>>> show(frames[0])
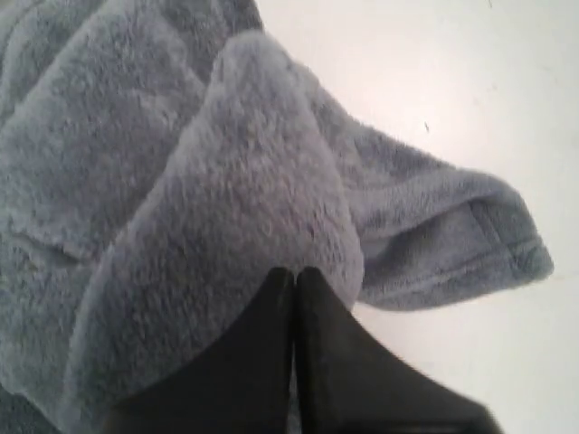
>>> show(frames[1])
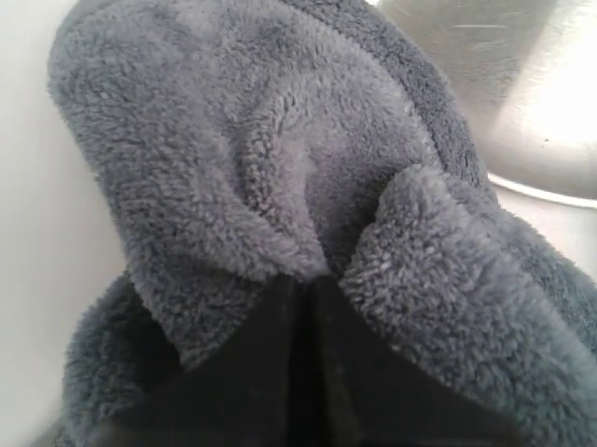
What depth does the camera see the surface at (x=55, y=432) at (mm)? 200 mm
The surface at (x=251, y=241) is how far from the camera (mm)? 110 mm
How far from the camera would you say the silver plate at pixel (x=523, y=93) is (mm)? 178 mm
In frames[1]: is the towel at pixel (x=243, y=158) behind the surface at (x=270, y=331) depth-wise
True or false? true
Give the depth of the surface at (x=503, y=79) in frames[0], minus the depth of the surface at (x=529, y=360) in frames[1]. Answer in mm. 132 mm
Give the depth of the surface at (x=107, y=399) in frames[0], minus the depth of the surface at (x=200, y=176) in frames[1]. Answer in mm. 29 mm
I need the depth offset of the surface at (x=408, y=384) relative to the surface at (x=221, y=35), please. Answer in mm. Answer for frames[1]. -69 mm
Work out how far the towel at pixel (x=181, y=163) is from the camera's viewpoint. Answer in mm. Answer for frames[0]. 138 mm
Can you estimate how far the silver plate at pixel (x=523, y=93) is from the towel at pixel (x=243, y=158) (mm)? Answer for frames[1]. 119 mm
